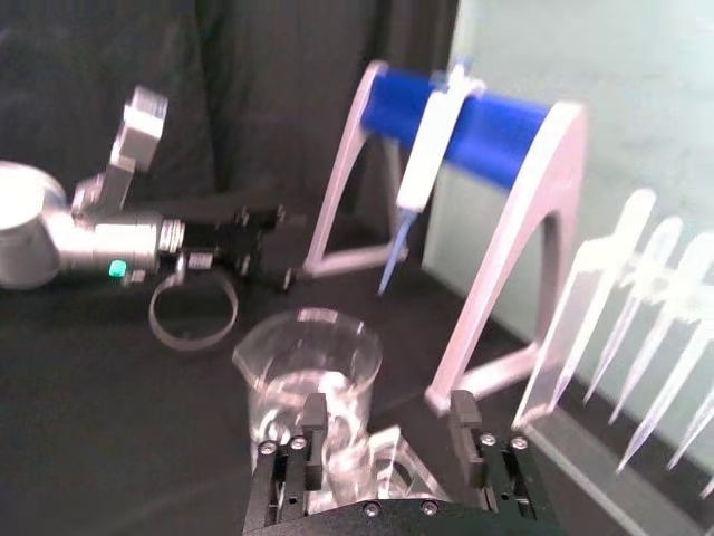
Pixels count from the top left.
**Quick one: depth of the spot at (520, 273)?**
It's 0.87 m away.

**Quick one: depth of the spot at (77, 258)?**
It's 0.39 m away.

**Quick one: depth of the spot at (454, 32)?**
It's 0.87 m away.

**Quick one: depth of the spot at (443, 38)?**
It's 0.86 m away.

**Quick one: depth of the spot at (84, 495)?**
It's 0.31 m away.

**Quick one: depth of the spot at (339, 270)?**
It's 0.63 m away.

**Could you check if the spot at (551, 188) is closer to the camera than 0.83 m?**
yes

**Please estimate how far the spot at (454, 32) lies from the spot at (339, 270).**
It's about 0.57 m.

